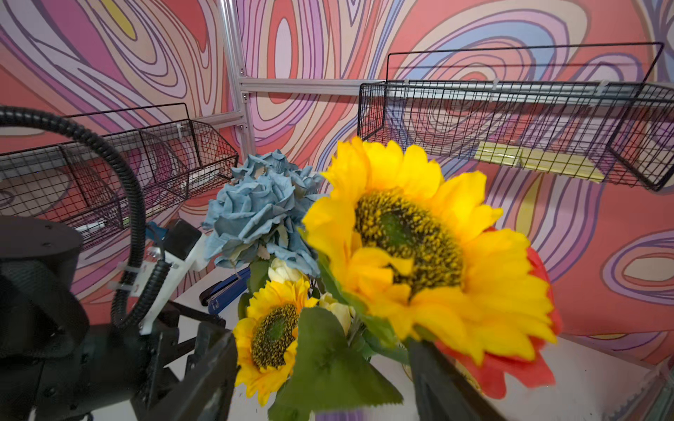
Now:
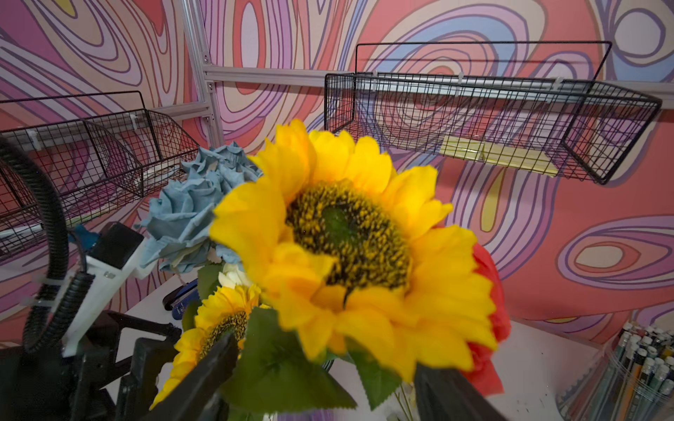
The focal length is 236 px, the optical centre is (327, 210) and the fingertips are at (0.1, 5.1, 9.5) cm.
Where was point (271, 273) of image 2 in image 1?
[351, 272]
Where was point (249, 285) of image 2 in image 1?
[297, 280]
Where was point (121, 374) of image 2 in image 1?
[183, 353]
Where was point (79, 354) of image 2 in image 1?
[154, 333]
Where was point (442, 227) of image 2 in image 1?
[493, 231]
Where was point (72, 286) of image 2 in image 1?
[155, 272]
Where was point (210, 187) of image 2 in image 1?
[263, 190]
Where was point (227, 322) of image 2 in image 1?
[277, 313]
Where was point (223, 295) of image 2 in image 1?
[273, 289]
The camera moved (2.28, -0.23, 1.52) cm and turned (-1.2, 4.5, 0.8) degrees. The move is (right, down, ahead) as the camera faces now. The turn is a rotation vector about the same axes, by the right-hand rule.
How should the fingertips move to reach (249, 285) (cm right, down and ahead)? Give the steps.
In image 1: (297, 280)
Lens distortion: small
Without the rotation = (297, 280) rotated by (1.2, -4.5, -0.8) degrees = (279, 276)
Parallax in x = 279 - 249 = 30 px
Pixels from centre = 279 - 327 = -48 px
Depth = (focal length × move right - pixels from centre × move ahead) / parallax = (236 × 2.28 - (-48) × 1.52) / 30 = (538.08 - (-72.96)) / 30 = 611.04 / 30 = 20.4 cm
Right of the camera ≈ -6.7 cm
Down from the camera ≈ 6.1 cm
Offset = (right, down, depth) - fingertips = (-6.7, 6.1, 20.4) - (0.1, 5.1, 9.5) = (-6.8, 1.0, 10.9) cm
If I closed now, would that point be between the fingertips? no
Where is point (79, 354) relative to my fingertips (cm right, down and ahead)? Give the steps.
In image 1: (154, 333)
Lens distortion: small
Without the rotation = (154, 333) rotated by (1.2, -4.5, -0.8) degrees = (128, 337)
Parallax in x = 128 - 79 = 49 px
Pixels from centre = 128 - 327 = -199 px
Depth = (focal length × move right - pixels from centre × move ahead) / parallax = (236 × 2.28 - (-199) × 1.52) / 49 = (538.08 - (-302.48)) / 49 = 840.56 / 49 = 17.2 cm
Right of the camera ≈ -18.1 cm
Down from the camera ≈ 9.9 cm
Offset = (right, down, depth) - fingertips = (-18.1, 9.9, 17.2) - (0.1, 5.1, 9.5) = (-18.2, 4.8, 7.7) cm
If I closed now, would that point be between the fingertips? no
